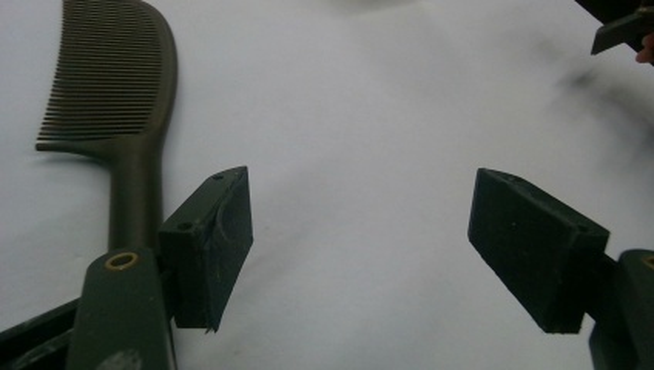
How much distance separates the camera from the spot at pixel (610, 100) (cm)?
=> around 36.4 centimetres
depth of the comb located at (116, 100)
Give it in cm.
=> around 15.4 centimetres
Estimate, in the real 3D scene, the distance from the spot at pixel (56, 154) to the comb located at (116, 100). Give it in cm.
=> around 3.4 centimetres
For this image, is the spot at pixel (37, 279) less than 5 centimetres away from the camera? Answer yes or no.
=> no
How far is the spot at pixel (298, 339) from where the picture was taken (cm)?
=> around 13.8 centimetres
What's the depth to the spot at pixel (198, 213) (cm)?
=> around 7.3 centimetres
